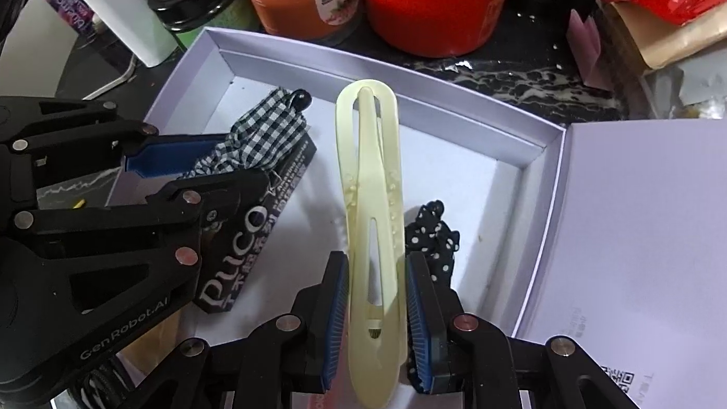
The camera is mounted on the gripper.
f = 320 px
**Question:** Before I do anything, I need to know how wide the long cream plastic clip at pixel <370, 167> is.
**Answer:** About 0.020 m

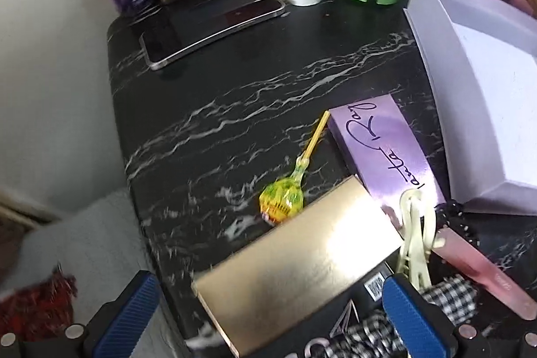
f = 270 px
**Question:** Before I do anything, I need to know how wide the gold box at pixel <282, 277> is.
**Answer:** About 0.044 m

